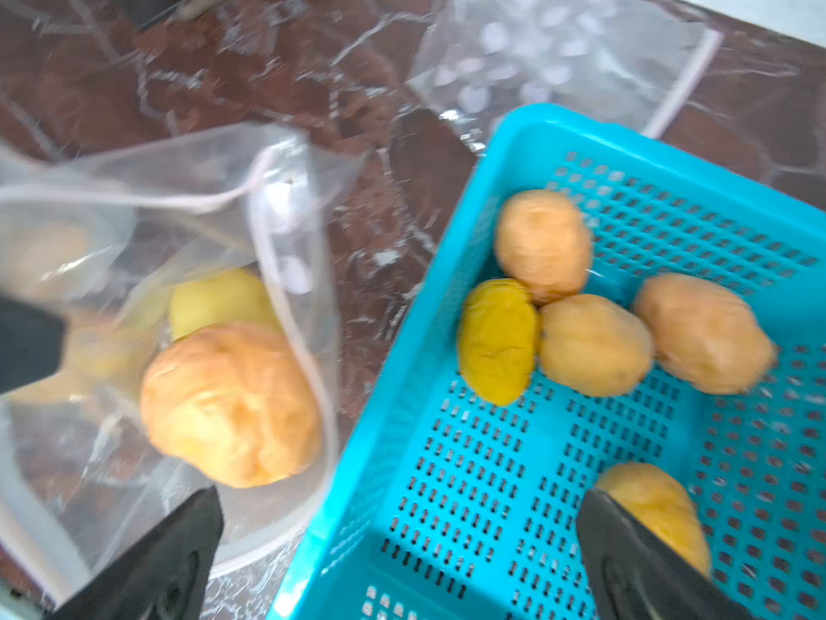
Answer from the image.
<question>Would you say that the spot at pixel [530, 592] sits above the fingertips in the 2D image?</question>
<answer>no</answer>
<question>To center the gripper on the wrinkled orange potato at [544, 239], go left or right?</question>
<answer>right</answer>
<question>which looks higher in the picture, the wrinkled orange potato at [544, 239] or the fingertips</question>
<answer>the wrinkled orange potato at [544, 239]</answer>
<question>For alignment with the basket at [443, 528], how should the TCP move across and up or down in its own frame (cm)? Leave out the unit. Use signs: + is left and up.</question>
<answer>[-3.4, -18.1]</answer>
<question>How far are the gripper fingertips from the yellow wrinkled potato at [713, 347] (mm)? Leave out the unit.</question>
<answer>265</answer>
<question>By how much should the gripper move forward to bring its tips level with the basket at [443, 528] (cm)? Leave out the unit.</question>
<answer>11.3</answer>
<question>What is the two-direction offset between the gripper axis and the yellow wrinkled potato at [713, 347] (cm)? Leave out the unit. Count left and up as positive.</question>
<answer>[-21.5, -5.1]</answer>
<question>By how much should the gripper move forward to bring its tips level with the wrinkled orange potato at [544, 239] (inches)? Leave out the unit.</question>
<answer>7.3</answer>
